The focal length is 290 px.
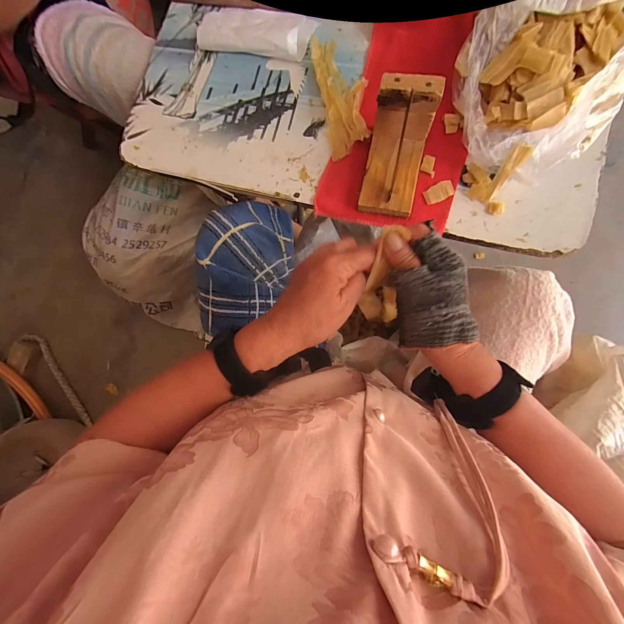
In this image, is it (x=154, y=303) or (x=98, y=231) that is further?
(x=154, y=303)

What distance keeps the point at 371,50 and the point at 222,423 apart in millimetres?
466

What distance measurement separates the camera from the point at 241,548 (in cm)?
13.6

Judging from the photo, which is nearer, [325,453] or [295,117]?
[325,453]

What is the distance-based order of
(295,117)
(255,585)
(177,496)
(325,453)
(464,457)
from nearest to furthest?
1. (255,585)
2. (177,496)
3. (325,453)
4. (464,457)
5. (295,117)

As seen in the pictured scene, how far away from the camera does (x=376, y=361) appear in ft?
1.632

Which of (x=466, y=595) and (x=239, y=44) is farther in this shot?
(x=239, y=44)

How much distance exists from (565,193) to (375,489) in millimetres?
370

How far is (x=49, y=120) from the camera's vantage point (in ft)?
3.112

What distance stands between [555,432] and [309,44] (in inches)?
20.24

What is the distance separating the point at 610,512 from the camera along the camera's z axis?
226 millimetres

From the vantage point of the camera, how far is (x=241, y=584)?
127 mm

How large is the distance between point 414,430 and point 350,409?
0.179 ft

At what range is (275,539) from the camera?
14.3 cm

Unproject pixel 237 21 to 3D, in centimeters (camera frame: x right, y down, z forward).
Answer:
(-10.2, -39.7, 40.3)

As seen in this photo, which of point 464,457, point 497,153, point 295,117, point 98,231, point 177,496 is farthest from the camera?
point 98,231

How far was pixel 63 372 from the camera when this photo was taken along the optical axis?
904 mm

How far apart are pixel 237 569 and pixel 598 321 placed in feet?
3.221

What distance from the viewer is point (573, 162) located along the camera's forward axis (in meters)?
0.324

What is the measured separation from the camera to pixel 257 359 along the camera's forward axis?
0.834 ft

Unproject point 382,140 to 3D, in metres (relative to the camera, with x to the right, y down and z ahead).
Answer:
(0.082, -0.197, 0.339)

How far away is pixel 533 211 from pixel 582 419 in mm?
274

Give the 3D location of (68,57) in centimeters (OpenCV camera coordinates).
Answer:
(-39.1, -40.8, 47.2)
